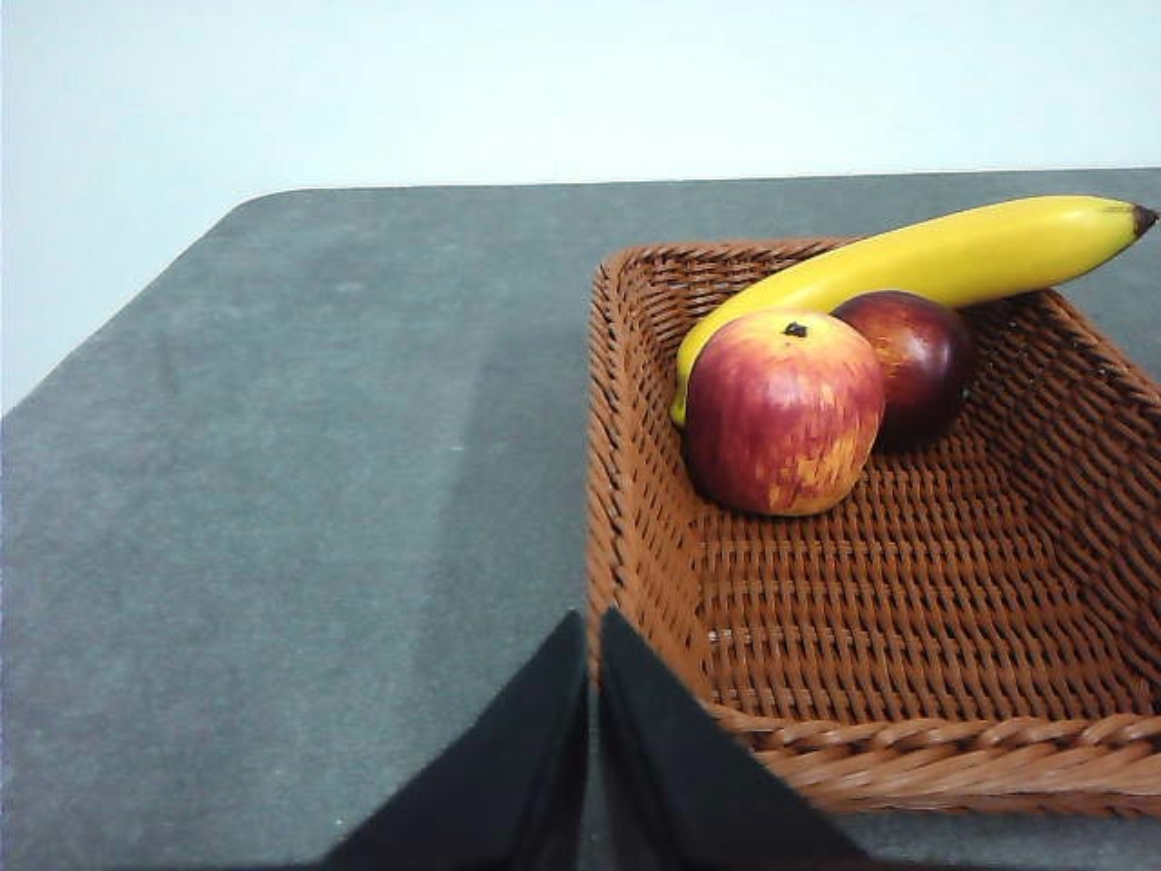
Operator: how wide the fruit at pixel (784, 421) is?
A) 3.0 cm B) 6.5 cm
Robot: B
Operator: Could you figure out which of the apple at pixel (920, 340) and the fruit at pixel (784, 421) is farther away?
A) the apple B) the fruit
Robot: A
Operator: please estimate depth for the wicker basket at pixel (936, 643)
A) 47.1 cm B) 26.2 cm
Robot: B
